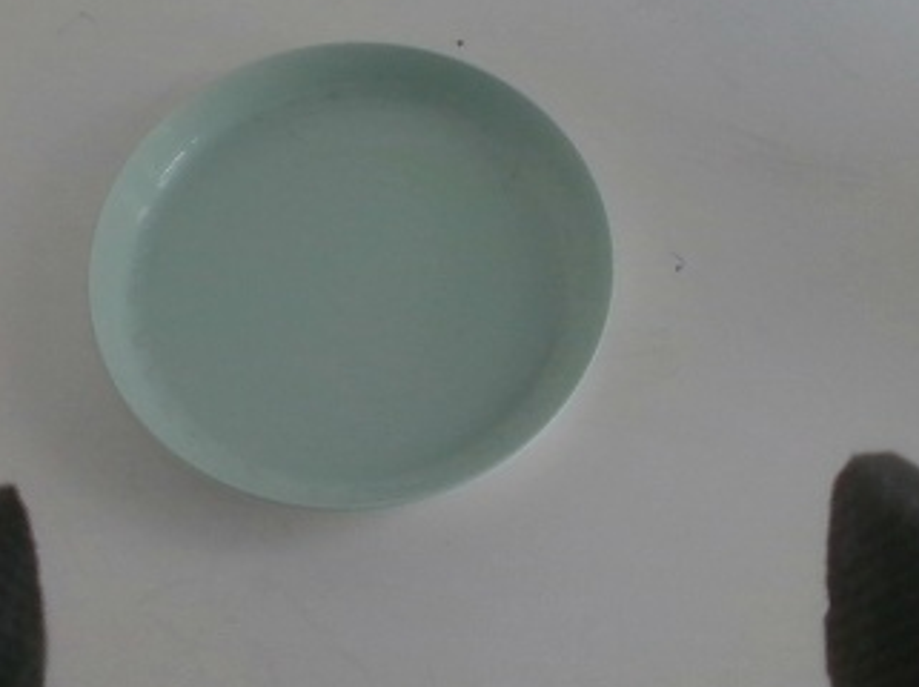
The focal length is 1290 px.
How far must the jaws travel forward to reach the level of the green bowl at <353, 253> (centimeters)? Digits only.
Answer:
35.4
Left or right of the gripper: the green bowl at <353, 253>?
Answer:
left
